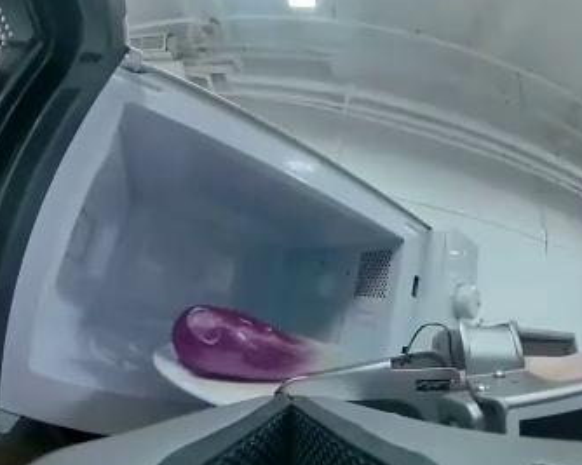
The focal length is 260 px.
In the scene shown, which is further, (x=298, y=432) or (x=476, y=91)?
(x=476, y=91)

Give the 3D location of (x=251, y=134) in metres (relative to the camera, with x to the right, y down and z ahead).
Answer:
(-0.028, -0.071, 0.187)

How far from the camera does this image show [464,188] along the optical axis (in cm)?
236.6

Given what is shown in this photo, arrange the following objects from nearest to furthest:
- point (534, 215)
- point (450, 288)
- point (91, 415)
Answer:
point (91, 415)
point (450, 288)
point (534, 215)

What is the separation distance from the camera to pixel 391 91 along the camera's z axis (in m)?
2.454

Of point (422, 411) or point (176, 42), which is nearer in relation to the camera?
point (422, 411)

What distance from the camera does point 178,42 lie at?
232.3 centimetres

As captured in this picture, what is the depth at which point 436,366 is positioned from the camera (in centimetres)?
13.1

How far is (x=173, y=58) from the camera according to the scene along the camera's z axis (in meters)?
2.302

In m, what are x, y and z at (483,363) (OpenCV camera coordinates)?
(0.108, 0.071, 0.115)

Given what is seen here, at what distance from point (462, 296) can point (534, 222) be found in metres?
3.118

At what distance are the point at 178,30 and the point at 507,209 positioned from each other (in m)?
3.740

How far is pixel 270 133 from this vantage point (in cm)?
19.5

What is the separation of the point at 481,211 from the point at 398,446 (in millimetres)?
2905

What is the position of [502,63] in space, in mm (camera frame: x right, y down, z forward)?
(1615, -1365, 1548)

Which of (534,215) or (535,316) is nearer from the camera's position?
(535,316)

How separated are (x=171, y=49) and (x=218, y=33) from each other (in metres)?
0.489

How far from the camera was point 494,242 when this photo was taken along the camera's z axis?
215.3 centimetres

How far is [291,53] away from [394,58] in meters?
0.985

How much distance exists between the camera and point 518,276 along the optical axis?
2.022m

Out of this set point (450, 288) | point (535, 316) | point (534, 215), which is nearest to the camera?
point (450, 288)

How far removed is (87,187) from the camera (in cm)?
14.2

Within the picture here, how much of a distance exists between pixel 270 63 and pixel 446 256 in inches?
113.77
